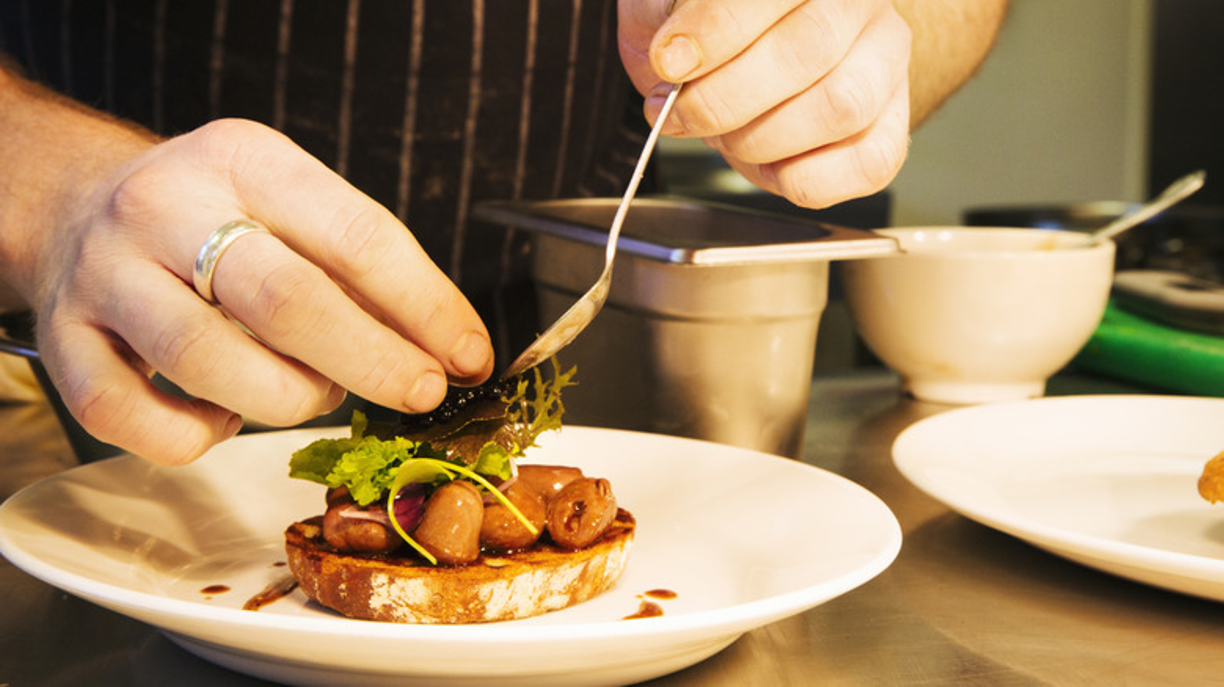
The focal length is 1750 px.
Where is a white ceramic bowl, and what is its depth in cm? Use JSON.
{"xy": [979, 309], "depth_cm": 87.6}
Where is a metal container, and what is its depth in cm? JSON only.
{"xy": [689, 314], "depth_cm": 73.2}
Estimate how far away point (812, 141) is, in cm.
69.0
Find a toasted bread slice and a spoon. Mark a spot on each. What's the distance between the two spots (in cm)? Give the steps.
Toasted bread slice: pixel (455, 584), depth ~ 59.9 cm
Spoon: pixel (603, 281), depth ~ 62.8 cm
Gap across the image ~ 11.6 cm
Depth gap = 62.8 - 59.9 = 2.9 cm
Straight-line distance = sqrt(gap across the image**2 + depth gap**2) = sqrt(11.6**2 + 2.9**2) = 12.0 cm
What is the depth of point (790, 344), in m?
0.751
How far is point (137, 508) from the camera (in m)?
0.664
